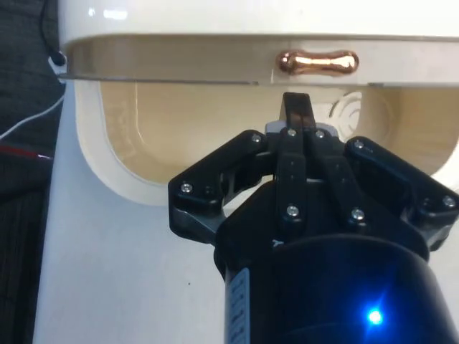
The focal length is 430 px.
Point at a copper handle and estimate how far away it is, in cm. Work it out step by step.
Pixel: (319, 62)
Edges: (275, 63), (358, 63)
Size in pixels = 358 - 275 = 83 px
Real size ≈ 4.7 cm
Distance = focal length · real size / size in pixels = 430 · 4.7 / 83 = 24.3 cm
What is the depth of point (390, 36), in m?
0.24
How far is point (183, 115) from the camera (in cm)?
50.7
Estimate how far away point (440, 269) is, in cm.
52.8
